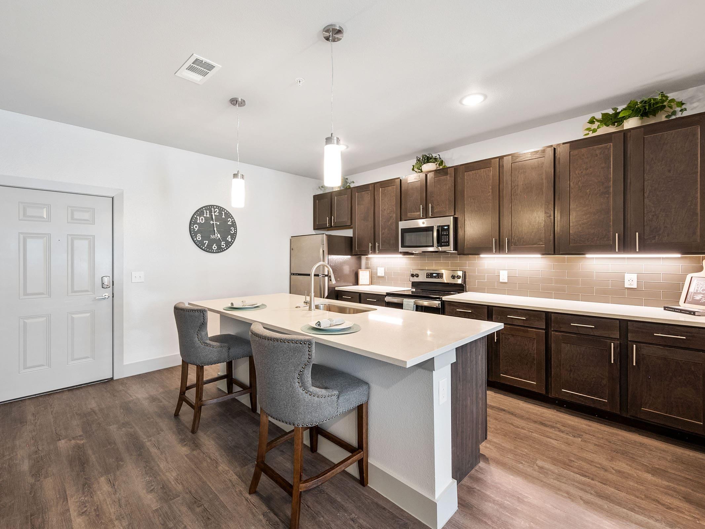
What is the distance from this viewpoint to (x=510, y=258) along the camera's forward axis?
3.65 meters

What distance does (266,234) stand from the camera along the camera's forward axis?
4.78 meters

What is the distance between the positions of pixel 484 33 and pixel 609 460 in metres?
2.71

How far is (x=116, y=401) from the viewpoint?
2906 millimetres

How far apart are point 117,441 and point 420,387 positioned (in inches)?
85.8

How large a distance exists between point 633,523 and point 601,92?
286 cm

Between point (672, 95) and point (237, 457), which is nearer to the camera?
point (237, 457)

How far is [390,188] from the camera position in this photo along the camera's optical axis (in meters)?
4.39

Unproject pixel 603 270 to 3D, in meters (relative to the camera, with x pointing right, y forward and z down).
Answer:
(2.24, 3.10, 0.05)

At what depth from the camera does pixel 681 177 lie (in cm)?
253

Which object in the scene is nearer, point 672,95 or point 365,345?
point 365,345

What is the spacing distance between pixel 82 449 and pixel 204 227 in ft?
8.51

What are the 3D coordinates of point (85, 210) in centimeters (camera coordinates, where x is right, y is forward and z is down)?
(-270, 326, -55)

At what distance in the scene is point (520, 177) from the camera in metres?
3.30

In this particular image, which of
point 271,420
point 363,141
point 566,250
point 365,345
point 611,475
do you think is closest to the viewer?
point 365,345

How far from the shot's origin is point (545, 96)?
9.10ft

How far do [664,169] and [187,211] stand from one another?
453 centimetres

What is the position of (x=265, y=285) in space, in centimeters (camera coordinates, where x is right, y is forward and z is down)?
(-127, 477, 30)

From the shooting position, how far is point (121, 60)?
84.5 inches

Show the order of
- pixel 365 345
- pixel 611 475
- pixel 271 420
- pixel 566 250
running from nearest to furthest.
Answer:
pixel 365 345, pixel 611 475, pixel 271 420, pixel 566 250

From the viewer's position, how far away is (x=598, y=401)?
8.76 feet

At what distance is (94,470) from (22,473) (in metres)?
0.41

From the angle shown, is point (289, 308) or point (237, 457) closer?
point (237, 457)
